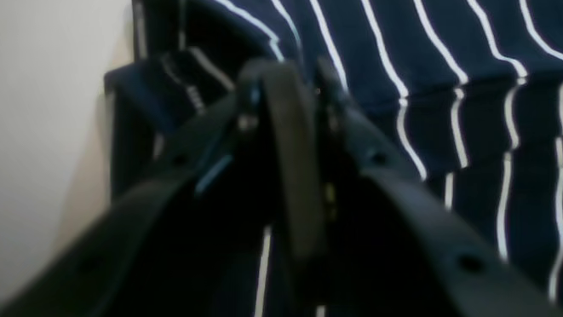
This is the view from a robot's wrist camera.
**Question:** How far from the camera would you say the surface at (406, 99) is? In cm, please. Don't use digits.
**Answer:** Nineteen centimetres

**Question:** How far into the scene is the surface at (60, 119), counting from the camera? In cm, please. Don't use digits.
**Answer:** Twenty centimetres

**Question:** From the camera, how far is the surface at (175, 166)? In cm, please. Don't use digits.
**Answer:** Nine centimetres

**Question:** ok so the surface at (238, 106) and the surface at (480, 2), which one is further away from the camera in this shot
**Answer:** The surface at (480, 2)

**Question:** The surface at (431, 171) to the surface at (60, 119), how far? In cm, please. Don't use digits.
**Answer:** Sixteen centimetres

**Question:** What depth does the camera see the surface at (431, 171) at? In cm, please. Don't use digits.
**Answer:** Nineteen centimetres

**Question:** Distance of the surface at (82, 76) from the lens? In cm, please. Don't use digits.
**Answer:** Twenty centimetres

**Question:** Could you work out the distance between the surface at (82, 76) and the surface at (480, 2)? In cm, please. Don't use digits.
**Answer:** Eighteen centimetres

